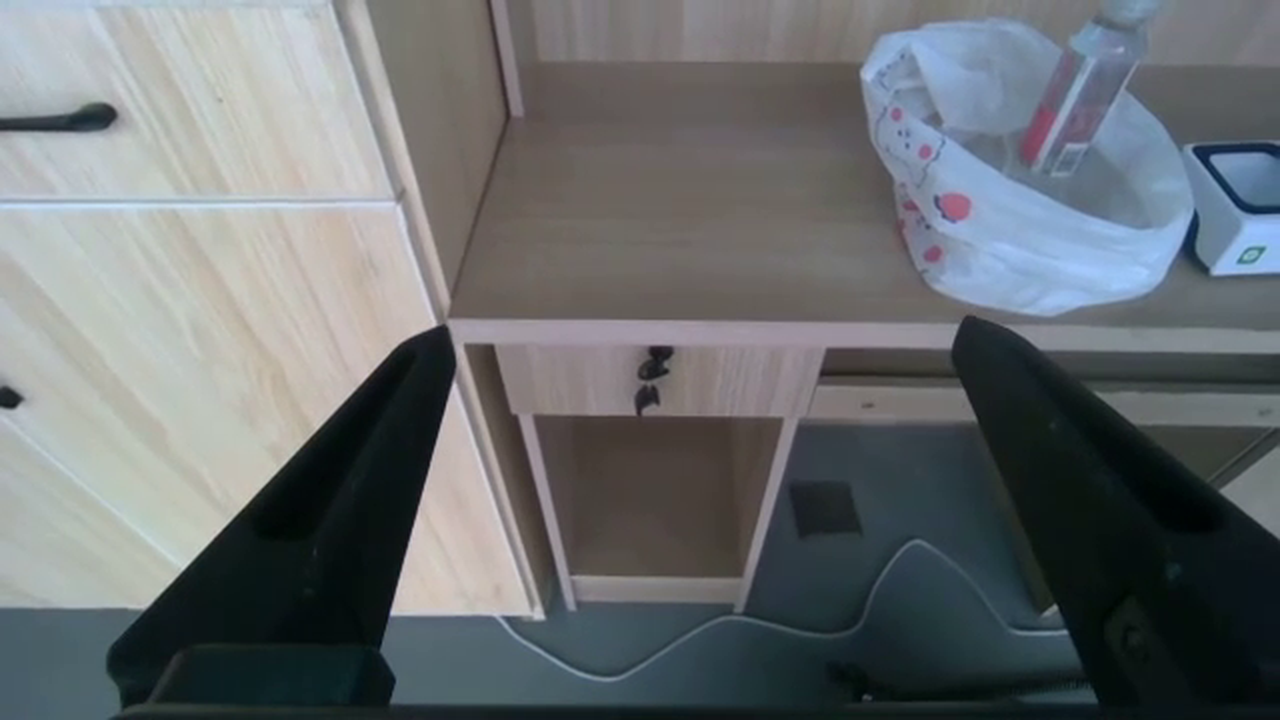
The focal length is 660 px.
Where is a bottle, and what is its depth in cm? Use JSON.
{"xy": [1105, 51], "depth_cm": 53.2}
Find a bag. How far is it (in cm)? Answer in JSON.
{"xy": [1029, 253], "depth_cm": 50.7}
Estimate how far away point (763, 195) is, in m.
0.647
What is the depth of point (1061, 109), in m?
0.569
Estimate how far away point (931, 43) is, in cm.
62.6
